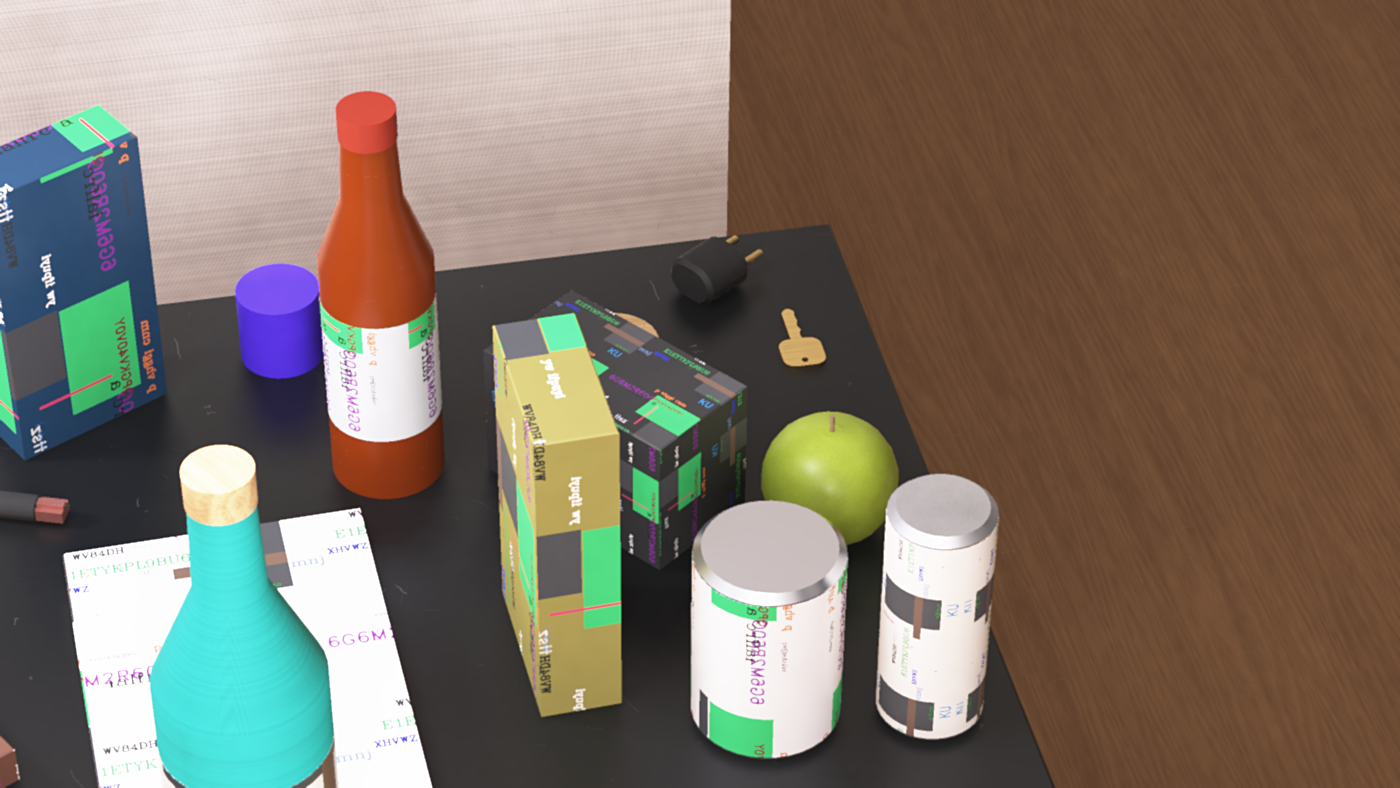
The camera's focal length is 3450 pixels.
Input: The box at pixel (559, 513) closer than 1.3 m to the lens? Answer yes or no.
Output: no
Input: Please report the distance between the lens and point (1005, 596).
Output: 2.99 m
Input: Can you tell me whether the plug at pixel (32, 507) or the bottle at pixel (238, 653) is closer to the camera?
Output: the bottle
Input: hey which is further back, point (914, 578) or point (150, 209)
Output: point (150, 209)
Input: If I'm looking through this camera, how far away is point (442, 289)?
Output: 1.97 m
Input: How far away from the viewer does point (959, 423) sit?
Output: 3.17 m
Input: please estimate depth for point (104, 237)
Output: 1.81 m
